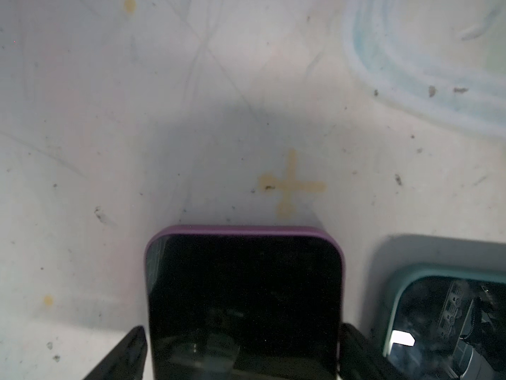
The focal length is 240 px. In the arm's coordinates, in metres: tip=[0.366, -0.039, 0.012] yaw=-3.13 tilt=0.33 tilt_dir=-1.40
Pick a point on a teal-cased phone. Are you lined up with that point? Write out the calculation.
Teal-cased phone: pixel (482, 319)
Going straight down, the gripper lands at: (237, 336)
Gap right in the picture ≈ 0.088 m
Gap up in the picture ≈ 0.012 m
Picture right, in the arm's axes = (cos(yaw), sin(yaw)) = (cos(-3.13), sin(-3.13)) = (-1.000, -0.012)
Picture up, in the arm's axes = (-sin(yaw), cos(yaw)) = (0.012, -1.000)
Move = gap right × picture right + gap up × picture up = 0.088 × (-1.000, -0.012) + 0.012 × (0.012, -1.000) = (-0.088, -0.013) m
Goal = tip + move = (0.366, -0.039) + (-0.088, -0.013) = (0.278, -0.052) m
Distance to move = √((-0.088)² + (-0.013)²) = 0.089 m
Lined up (within 0.02 m)? 0.089 ≥ 0.02, so no
